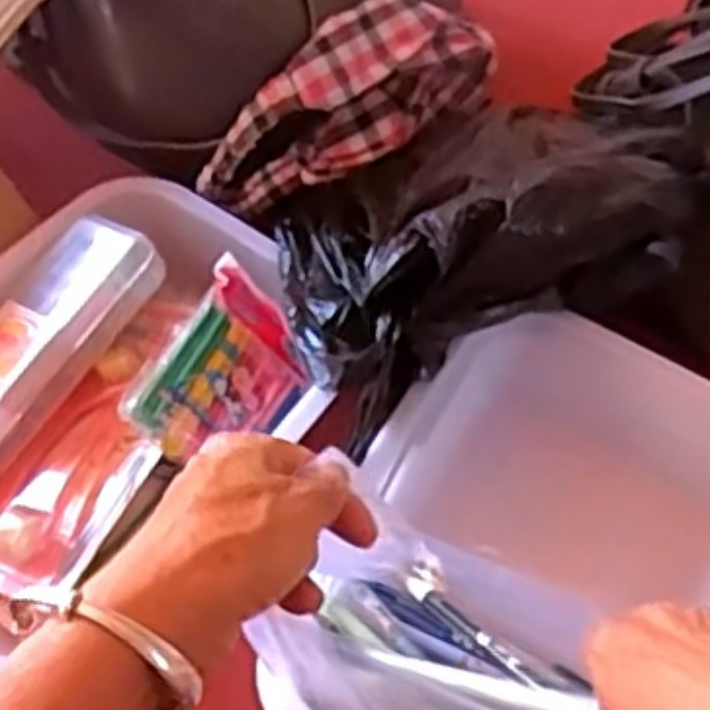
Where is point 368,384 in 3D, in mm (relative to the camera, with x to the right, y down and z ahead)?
(7, 15, 562)

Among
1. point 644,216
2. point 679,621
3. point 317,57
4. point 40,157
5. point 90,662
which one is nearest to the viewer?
point 90,662

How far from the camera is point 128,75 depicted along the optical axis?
67.2 centimetres

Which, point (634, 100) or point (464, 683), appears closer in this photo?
point (464, 683)

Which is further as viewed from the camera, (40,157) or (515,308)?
(40,157)

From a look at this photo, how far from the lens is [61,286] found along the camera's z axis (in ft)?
2.19

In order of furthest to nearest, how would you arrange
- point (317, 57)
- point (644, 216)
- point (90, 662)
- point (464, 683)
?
point (317, 57) → point (644, 216) → point (464, 683) → point (90, 662)

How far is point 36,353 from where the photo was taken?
0.62 m

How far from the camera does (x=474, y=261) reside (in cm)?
56.2

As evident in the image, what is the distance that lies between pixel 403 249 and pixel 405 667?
205 mm

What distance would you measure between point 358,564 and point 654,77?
372mm

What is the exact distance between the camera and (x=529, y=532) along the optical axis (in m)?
0.72

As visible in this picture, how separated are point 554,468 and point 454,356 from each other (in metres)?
0.14

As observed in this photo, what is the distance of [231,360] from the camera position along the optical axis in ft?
2.07

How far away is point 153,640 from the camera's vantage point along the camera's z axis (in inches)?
12.37

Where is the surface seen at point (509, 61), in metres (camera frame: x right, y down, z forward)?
(0.117, -0.223, 0.828)

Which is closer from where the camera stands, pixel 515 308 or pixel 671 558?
pixel 515 308

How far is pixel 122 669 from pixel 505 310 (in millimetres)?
351

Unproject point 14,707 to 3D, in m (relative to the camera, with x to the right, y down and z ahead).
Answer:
(-0.087, 0.090, 0.284)

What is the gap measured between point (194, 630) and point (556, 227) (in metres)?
0.32

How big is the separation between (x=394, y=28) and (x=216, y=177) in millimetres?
146

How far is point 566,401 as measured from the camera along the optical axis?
71.0 centimetres

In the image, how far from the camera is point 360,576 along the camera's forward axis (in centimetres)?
54.7
